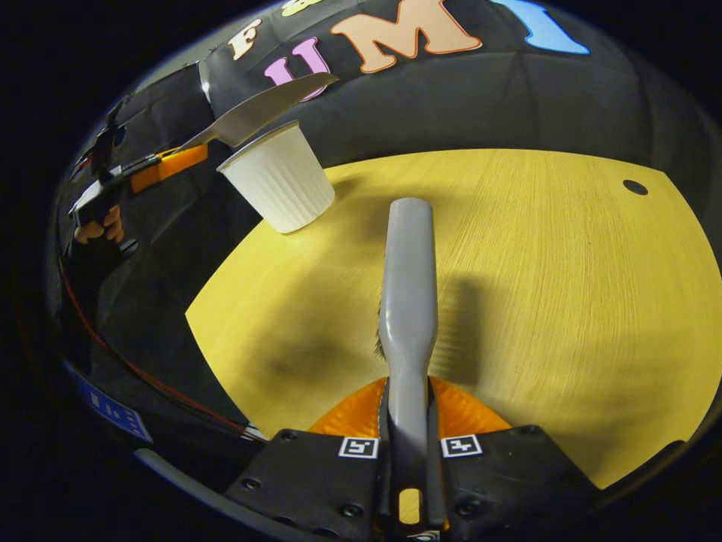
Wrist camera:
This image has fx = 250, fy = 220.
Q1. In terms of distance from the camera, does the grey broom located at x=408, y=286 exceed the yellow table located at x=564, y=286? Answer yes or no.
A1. no

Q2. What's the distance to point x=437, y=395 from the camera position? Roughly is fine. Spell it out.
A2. ten centimetres

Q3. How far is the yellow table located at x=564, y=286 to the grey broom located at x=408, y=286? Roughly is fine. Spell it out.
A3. thirteen centimetres

